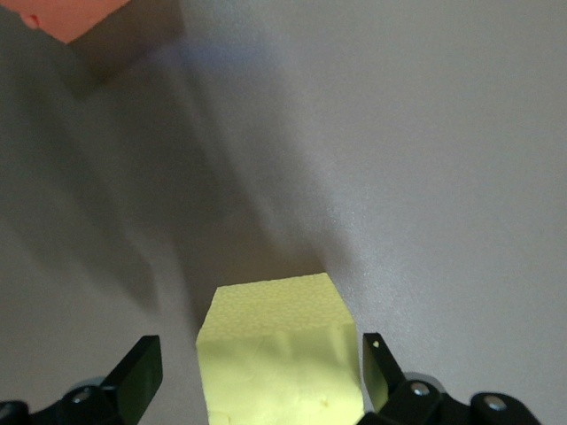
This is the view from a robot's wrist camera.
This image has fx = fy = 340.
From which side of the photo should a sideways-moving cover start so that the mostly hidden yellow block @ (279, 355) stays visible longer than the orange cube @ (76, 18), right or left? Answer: Left.
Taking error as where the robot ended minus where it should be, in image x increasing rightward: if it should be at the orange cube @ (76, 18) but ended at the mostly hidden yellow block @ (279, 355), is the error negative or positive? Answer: Positive.
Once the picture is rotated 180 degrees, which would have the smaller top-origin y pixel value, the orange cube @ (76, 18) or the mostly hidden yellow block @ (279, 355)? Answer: The mostly hidden yellow block.
